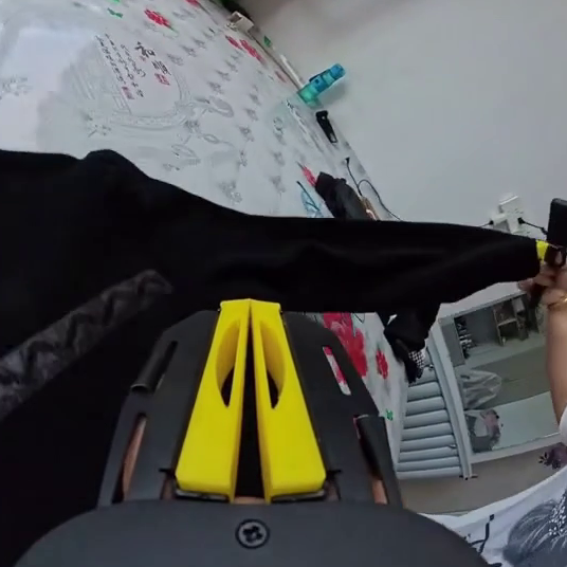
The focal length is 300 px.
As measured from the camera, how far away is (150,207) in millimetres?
268

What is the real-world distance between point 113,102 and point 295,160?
0.517 m

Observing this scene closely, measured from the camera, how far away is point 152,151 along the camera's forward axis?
34.1cm

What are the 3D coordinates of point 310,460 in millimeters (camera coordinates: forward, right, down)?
(64, 7, 43)

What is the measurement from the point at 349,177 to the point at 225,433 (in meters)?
1.264

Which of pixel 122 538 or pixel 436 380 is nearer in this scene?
pixel 122 538

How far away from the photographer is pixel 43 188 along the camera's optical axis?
19.4 centimetres

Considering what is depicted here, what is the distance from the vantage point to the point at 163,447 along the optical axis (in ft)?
0.201

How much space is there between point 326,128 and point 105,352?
131.7 cm

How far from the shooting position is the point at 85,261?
209 millimetres

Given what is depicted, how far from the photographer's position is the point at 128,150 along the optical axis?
0.307m

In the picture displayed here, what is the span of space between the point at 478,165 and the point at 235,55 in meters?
1.059

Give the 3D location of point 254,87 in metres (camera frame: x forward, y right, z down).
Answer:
(0.770, -0.075, -0.578)

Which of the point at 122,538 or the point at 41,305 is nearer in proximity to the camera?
the point at 122,538

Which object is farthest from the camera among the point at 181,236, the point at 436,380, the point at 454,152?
the point at 436,380

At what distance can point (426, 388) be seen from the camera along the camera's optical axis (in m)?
1.443

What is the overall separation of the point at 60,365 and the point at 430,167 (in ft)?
4.702

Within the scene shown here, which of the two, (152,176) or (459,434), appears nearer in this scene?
(152,176)

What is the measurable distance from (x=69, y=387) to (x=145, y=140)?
314 mm

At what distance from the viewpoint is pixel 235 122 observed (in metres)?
0.567

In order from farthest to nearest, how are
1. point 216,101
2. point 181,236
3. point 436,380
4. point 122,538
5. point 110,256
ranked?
point 436,380 → point 216,101 → point 181,236 → point 110,256 → point 122,538

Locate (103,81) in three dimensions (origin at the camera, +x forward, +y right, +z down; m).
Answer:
(0.306, -0.238, -0.281)

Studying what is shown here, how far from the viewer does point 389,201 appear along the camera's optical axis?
1335mm
